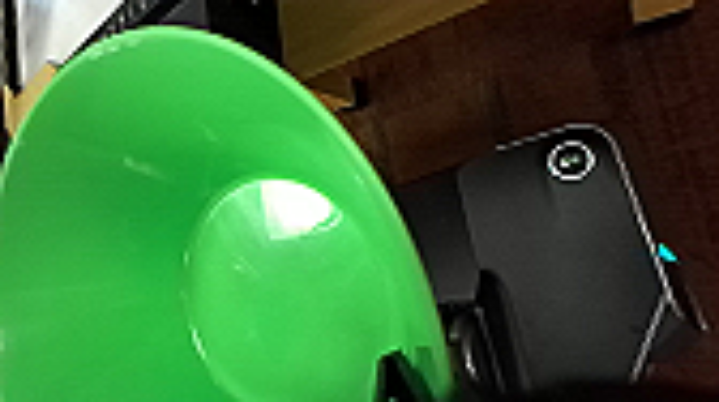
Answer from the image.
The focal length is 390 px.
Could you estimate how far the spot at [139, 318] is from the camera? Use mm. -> ~187 millimetres
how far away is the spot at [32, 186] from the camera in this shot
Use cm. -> ~17.0 centimetres
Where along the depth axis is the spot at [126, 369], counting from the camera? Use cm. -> ~17.9 centimetres
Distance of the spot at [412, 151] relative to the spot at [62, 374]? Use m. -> ~0.908 metres
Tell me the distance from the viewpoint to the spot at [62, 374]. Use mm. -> ~172 millimetres
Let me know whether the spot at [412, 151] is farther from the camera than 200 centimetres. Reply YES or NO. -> NO
